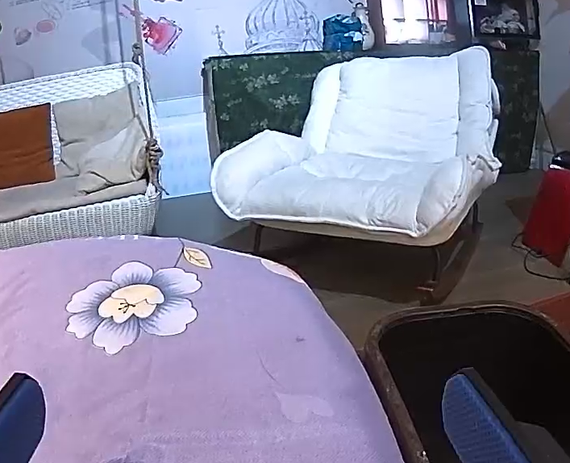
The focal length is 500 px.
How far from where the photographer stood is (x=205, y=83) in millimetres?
2449

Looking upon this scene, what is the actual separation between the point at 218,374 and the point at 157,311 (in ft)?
0.392

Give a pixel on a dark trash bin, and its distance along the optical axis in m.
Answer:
[405,339], 0.490 m

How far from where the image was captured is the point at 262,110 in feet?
7.619

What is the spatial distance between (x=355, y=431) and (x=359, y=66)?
1.926 metres

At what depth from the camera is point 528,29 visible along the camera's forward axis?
8.500 ft

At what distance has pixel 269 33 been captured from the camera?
8.647ft

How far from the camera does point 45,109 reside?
178.9 cm

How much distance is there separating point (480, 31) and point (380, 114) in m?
1.228

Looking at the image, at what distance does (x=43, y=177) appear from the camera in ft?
5.713

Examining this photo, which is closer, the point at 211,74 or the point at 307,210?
the point at 307,210

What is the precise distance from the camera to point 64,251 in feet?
1.866

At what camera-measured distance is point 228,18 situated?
8.379 ft

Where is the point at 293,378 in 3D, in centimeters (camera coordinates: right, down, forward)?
(0.7, 10.4, 34.2)

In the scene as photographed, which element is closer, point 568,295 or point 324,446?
point 324,446

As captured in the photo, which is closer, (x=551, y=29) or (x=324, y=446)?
(x=324, y=446)

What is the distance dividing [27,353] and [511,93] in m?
2.832

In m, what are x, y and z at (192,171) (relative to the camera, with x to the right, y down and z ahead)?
(-0.510, -0.334, 2.707)
